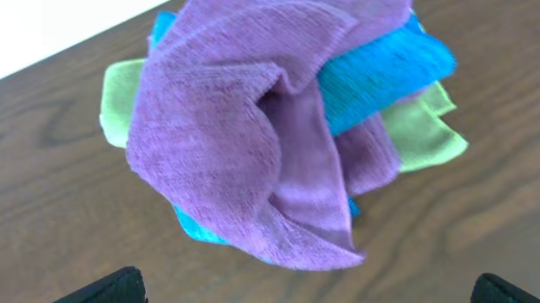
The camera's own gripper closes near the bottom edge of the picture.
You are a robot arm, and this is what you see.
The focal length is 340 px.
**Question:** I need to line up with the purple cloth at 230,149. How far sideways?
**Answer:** 4.2 cm left

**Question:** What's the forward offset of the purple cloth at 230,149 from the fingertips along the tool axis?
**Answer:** 10.3 cm

